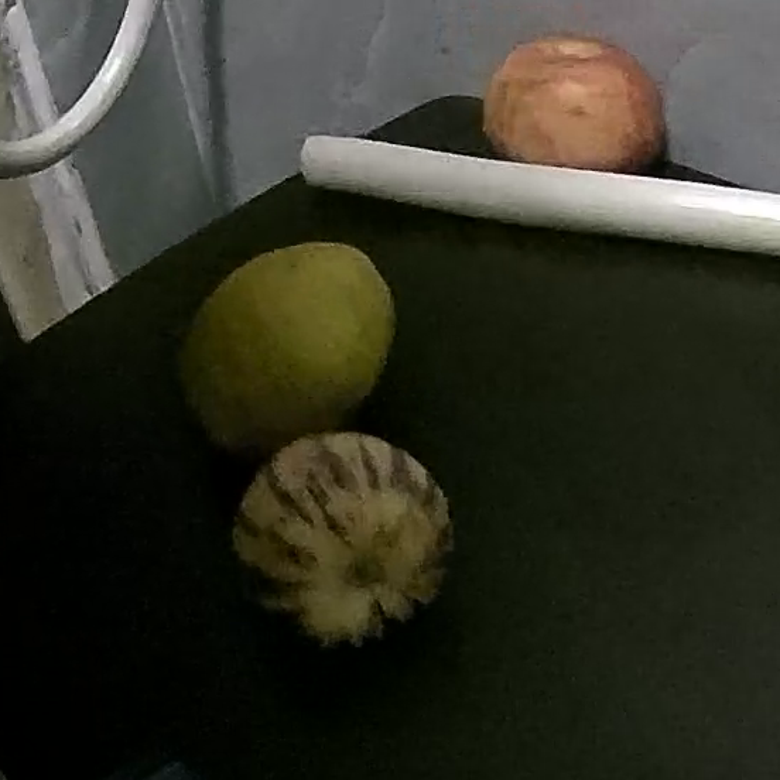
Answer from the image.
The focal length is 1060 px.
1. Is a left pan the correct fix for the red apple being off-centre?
No
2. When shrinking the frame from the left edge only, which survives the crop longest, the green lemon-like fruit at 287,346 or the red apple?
The red apple
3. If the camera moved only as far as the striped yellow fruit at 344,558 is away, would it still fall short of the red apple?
Yes
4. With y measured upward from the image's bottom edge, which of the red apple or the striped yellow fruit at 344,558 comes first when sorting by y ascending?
The striped yellow fruit
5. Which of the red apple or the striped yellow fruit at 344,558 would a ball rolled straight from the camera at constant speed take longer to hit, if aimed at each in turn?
The red apple
